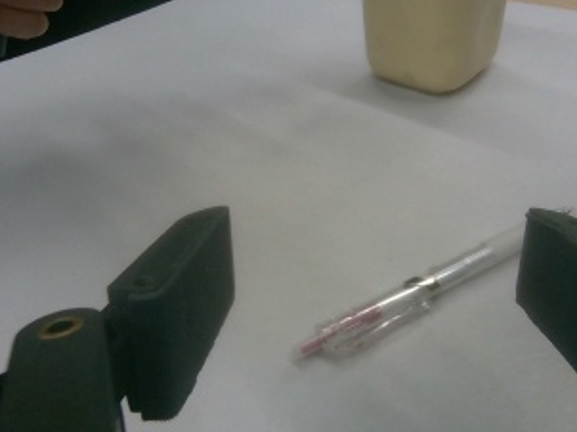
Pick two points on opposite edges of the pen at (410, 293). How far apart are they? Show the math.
Actual size ≈ 1.5 cm
Opposite edges: (404, 281), (421, 313)
Apparent size = √((421 - 404)² + (313 - 281)²) = 36 px
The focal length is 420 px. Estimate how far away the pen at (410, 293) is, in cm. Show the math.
Depth = focal length × actual size / apparent size = 420 × 1.5 / 36 = 17.5 cm
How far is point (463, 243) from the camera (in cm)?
20.3
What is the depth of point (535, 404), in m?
0.147
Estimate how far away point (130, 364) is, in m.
0.067
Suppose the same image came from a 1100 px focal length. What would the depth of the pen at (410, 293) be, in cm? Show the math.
Depth = focal length × actual size / apparent size = 1100 × 1.5 / 36 = 45.8 cm
